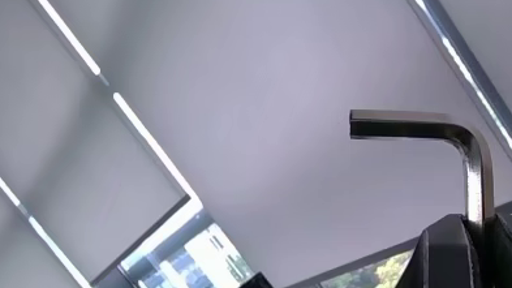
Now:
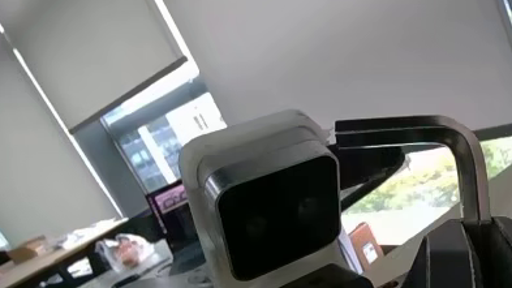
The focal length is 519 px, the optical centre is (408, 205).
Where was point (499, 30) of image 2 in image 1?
[477, 119]
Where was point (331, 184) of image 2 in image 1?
moved
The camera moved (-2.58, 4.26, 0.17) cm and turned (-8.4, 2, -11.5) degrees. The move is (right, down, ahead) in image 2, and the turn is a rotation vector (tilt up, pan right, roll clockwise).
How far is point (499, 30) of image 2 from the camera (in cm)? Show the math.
Match in image 1: (477, 119)
Lens distortion: small
With the camera's turn undone = (477, 119) rotated by (8.4, -2, 11.5) degrees = (485, 54)
Disparity in y = 54 - 30 = 24 px
Pixels from centre = 54 - 205 = -151 px
Depth = (focal length * move down - pixels from centre * move ahead) / disparity = (519 * 4.26 - (-151) * 0.17) / 24 = (2210.94 - (-25.67)) / 24 = 2236.61 / 24 = 93.2 cm
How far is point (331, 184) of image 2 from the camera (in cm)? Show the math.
Match in image 1: it moved, so can't triangulate
Depth by eye: about 17.4 cm
